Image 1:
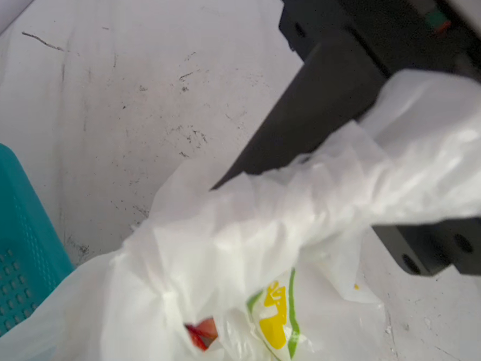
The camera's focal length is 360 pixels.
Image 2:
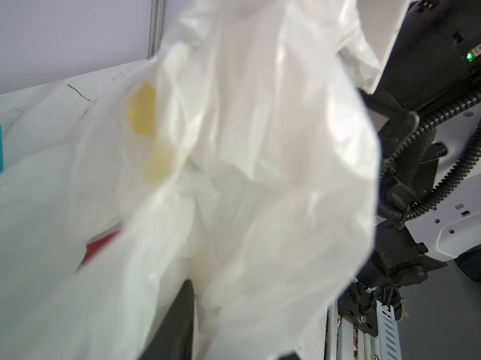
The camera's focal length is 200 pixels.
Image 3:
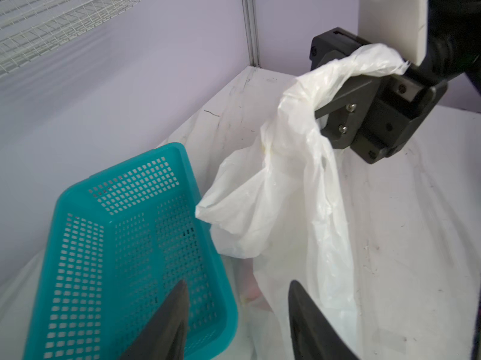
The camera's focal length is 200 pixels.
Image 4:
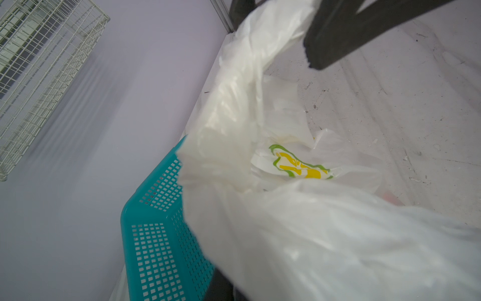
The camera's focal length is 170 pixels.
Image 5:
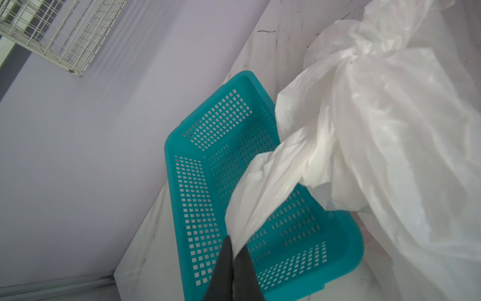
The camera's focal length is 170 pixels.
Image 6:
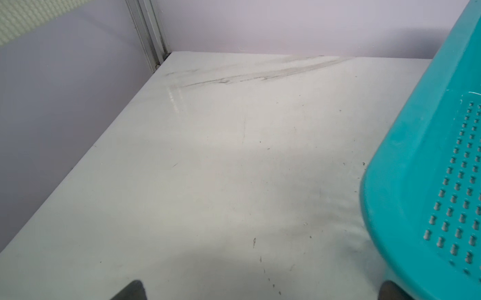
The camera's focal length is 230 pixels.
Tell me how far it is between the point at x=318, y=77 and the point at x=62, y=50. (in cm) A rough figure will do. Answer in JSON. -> {"estimate_cm": 32}
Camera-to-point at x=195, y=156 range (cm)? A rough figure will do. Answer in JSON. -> {"estimate_cm": 26}
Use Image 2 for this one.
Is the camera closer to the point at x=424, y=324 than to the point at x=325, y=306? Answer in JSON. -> {"estimate": false}
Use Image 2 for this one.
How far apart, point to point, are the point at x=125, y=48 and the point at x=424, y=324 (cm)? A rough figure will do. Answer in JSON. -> {"estimate_cm": 95}
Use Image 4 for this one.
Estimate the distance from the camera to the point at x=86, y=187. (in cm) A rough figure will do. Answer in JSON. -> {"estimate_cm": 41}
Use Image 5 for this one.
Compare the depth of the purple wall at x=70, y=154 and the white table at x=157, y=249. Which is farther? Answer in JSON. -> {"estimate": "white table"}
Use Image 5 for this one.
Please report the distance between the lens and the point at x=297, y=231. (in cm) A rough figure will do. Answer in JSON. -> {"estimate_cm": 32}
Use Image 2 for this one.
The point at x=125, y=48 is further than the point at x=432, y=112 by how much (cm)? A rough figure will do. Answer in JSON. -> {"estimate_cm": 41}
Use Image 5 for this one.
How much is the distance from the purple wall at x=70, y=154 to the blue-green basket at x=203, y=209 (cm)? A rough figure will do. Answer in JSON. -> {"estimate_cm": 31}
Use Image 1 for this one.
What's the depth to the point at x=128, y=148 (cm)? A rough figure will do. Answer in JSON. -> {"estimate_cm": 42}
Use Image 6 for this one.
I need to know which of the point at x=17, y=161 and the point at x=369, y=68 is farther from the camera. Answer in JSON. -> {"estimate": "point at x=369, y=68"}
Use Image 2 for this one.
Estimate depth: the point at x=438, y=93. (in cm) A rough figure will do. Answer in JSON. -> {"estimate_cm": 15}
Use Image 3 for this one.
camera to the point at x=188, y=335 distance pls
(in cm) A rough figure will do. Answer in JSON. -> {"estimate_cm": 32}
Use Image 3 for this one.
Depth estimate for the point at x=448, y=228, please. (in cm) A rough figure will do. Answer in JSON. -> {"estimate_cm": 34}
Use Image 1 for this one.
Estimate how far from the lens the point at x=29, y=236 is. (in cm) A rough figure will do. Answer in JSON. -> {"estimate_cm": 27}
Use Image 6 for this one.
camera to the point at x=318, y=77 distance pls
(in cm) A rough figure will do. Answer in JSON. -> {"estimate_cm": 33}
